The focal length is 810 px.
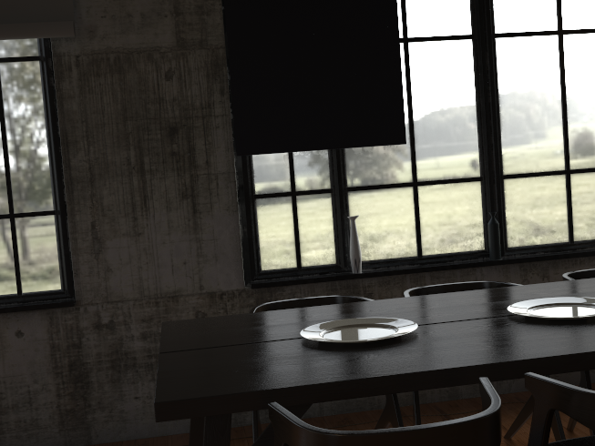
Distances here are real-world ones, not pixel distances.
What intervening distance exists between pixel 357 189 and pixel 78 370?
230 centimetres

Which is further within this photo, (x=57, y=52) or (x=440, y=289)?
(x=57, y=52)

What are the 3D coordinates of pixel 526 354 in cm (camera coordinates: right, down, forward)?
(86, 49, 301)

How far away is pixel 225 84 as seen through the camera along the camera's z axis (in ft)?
18.1

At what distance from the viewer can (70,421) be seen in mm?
5487

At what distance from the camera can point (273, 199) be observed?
5.72 metres

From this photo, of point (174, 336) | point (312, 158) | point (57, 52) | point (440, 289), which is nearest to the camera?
point (174, 336)

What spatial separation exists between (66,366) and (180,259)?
1047 millimetres

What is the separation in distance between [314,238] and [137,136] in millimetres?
1422

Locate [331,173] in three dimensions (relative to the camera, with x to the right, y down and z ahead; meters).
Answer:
(0.24, -0.35, 5.77)

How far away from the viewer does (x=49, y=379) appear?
545 centimetres

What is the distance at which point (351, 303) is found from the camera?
4.45 metres

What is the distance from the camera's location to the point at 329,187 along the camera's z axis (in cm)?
577

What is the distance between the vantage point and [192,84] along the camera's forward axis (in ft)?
18.0

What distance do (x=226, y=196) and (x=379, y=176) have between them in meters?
1.12

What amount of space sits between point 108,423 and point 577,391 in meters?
3.77

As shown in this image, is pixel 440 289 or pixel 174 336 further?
pixel 440 289

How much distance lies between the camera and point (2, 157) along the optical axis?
17.8 feet

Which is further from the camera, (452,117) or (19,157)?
(452,117)

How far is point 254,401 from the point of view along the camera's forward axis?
2.80 m

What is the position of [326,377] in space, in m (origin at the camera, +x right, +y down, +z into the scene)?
(0.11, 0.56, 2.90)

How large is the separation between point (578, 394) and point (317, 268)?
10.9 feet

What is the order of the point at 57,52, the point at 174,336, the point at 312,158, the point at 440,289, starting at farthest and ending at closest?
the point at 312,158 → the point at 57,52 → the point at 440,289 → the point at 174,336
